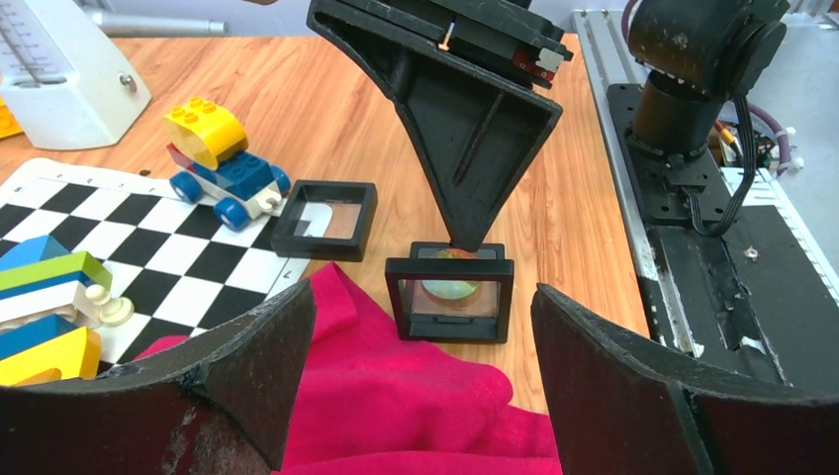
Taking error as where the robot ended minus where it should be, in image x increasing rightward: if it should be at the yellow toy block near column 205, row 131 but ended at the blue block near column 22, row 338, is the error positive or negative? negative
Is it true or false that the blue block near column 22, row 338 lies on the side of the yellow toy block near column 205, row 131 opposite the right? true
